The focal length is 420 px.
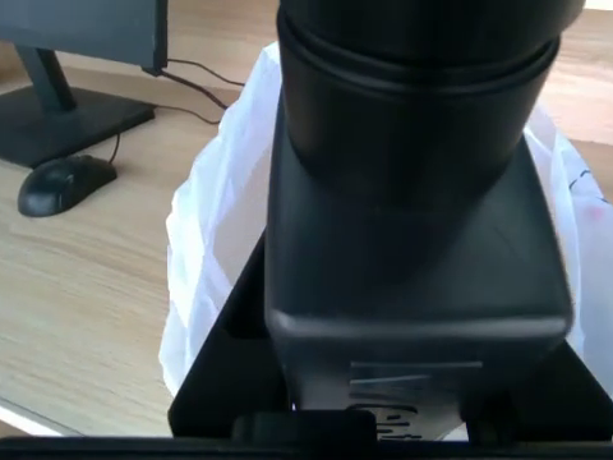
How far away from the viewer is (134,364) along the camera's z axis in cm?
26.5

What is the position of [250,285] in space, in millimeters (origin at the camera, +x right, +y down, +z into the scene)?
(-12, 12, 91)

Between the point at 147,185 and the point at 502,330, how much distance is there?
422 millimetres

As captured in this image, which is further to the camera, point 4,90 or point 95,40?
point 4,90

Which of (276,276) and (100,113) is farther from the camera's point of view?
(100,113)

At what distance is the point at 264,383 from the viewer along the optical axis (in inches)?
2.89

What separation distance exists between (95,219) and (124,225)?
0.095 feet

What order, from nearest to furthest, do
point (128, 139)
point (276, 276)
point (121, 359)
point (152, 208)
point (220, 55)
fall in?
point (276, 276), point (121, 359), point (152, 208), point (128, 139), point (220, 55)

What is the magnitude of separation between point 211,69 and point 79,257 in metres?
0.390

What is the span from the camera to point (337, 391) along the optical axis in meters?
0.070

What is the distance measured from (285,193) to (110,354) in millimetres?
255

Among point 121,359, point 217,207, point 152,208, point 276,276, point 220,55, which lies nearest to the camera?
point 276,276

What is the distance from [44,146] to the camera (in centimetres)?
47.9

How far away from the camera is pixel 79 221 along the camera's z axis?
38.4 cm

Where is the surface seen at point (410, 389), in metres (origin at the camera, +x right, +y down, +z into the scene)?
(0.017, 0.027, 0.068)

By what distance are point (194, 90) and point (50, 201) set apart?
30.9 cm

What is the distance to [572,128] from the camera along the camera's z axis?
482 mm

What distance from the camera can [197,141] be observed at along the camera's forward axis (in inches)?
20.01

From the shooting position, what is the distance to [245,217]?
20.7cm

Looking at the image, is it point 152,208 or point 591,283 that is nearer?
point 591,283

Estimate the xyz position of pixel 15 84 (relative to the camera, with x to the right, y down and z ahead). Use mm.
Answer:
(-439, -220, 665)

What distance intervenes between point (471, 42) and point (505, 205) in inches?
1.04

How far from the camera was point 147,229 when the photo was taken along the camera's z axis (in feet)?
1.237
